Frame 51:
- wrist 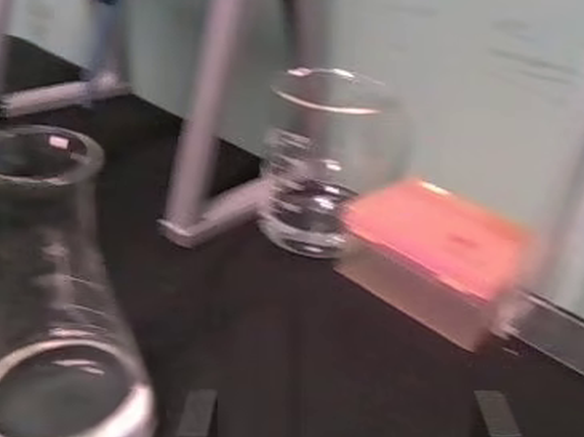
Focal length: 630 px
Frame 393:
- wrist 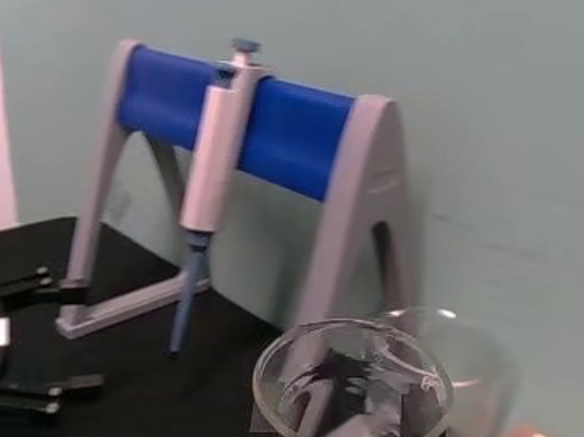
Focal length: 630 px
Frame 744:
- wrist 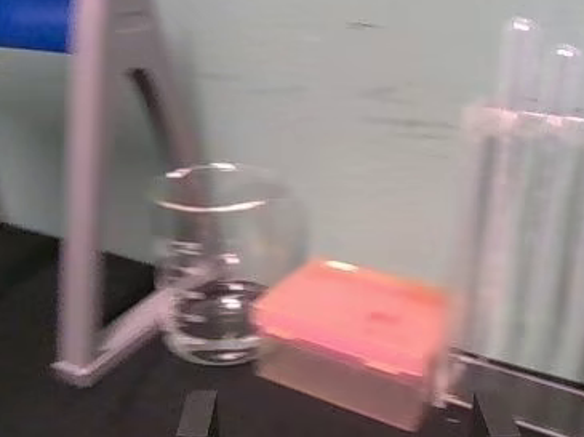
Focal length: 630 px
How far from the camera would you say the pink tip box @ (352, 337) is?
~37.3 cm.
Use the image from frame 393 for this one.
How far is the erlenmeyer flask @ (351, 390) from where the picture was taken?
~16.8 cm.
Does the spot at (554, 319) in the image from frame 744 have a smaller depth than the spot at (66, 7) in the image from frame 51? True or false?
True.
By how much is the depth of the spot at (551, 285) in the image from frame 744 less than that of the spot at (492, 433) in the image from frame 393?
6.6 cm.
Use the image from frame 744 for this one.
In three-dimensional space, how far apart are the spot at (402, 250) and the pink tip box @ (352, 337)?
~9.4 cm.
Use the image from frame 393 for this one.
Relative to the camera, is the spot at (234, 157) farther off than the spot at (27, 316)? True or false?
False.
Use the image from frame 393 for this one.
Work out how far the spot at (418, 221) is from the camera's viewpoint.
~48.7 cm.
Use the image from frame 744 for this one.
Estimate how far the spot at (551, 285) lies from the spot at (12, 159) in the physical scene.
~51.0 cm.
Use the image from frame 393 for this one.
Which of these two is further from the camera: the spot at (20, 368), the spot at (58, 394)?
The spot at (20, 368).
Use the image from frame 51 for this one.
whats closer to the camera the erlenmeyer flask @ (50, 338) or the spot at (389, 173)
The erlenmeyer flask @ (50, 338).
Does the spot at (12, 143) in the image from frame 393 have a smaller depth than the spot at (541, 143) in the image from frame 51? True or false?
False.
